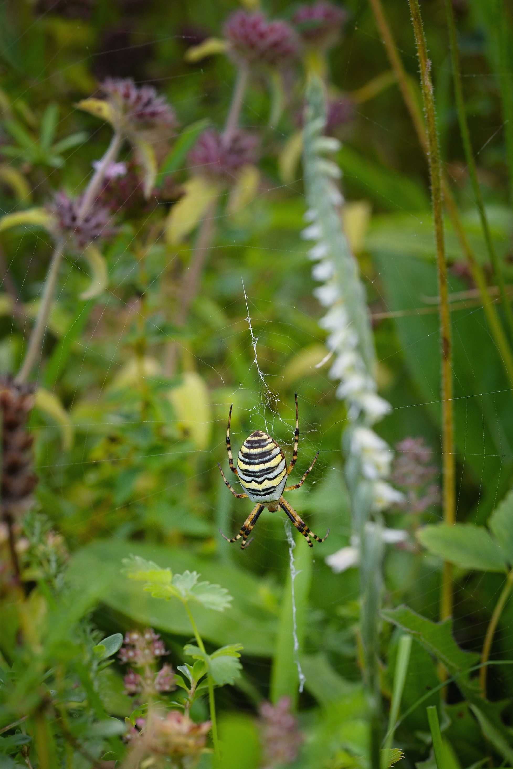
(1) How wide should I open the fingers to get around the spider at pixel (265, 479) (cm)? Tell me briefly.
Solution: The spider at pixel (265, 479): about 2.0 cm.
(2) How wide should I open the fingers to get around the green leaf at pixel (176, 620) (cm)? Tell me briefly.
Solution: The green leaf at pixel (176, 620): about 2.5 cm.
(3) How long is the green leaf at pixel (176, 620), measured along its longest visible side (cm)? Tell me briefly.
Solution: Around 4.5 cm long.
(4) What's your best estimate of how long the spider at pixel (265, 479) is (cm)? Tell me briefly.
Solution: 3.7 cm end to end.
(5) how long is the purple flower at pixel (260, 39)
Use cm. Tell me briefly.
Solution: Around 1.9 cm, longest side.
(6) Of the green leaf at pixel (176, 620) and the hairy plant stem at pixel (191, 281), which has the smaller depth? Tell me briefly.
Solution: Should be the green leaf.
